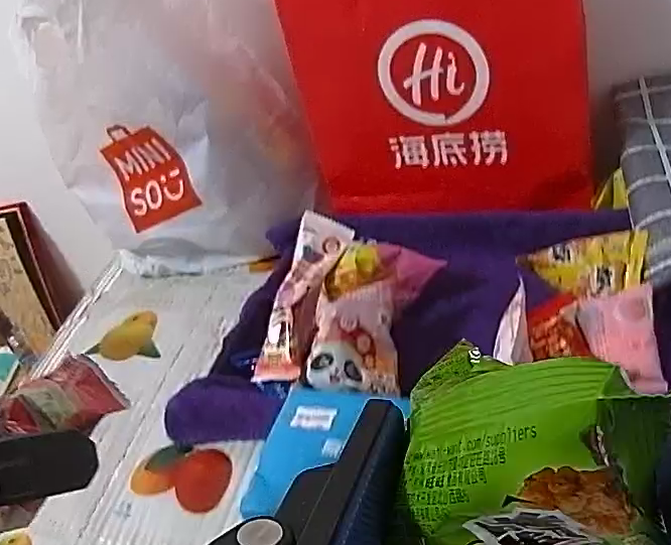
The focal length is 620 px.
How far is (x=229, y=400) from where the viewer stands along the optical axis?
1.315 feet

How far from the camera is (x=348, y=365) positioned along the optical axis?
376 mm

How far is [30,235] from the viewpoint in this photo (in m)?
0.898

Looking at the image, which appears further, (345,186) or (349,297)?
(345,186)

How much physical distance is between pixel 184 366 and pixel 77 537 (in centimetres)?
16.8

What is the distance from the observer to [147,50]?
1.498 feet

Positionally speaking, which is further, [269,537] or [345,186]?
[345,186]

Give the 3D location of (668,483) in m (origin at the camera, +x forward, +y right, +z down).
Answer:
(0.089, 0.054, 0.036)

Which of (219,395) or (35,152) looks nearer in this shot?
(219,395)

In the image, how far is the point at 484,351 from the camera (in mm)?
412

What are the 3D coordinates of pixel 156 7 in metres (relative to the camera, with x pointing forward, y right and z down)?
(0.451, -0.155, -0.202)

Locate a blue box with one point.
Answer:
[300, 449]

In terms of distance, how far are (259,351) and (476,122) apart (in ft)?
0.761

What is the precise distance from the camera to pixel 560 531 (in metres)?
0.092

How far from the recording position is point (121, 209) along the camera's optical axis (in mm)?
577

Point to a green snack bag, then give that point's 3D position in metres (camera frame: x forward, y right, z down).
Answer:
(527, 469), at (0.092, 0.029, 0.032)

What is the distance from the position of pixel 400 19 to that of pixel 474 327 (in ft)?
0.749

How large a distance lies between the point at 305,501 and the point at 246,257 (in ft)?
1.646

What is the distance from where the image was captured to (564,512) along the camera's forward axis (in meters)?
0.090
